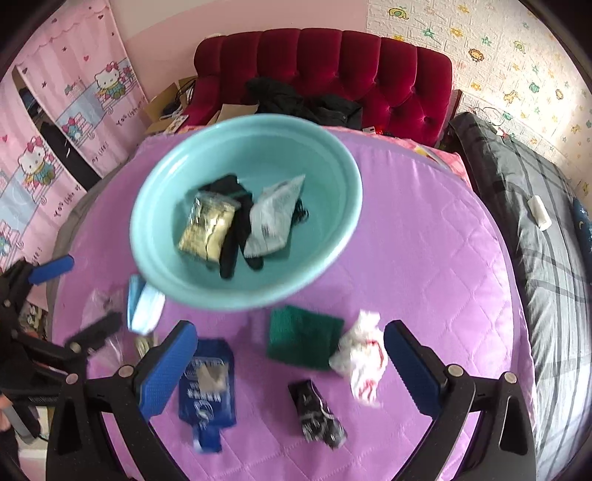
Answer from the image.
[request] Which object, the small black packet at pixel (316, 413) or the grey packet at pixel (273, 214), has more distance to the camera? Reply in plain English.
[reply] Comparing how far the small black packet at pixel (316, 413) and the grey packet at pixel (273, 214) are from the camera, the farther is the grey packet.
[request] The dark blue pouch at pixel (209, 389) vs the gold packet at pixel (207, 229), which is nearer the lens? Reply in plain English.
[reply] From the camera's viewpoint, the closer of the dark blue pouch at pixel (209, 389) and the gold packet at pixel (207, 229) is the dark blue pouch.
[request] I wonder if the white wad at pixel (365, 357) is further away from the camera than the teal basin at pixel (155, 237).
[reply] No
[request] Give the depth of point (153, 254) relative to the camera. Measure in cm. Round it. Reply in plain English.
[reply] Along the camera's viewing axis, point (153, 254) is 22 cm out.
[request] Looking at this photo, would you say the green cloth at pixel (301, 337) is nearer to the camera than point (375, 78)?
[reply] Yes
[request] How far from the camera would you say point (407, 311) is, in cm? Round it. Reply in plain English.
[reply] From the viewpoint of this photo, point (407, 311) is 24 cm away.
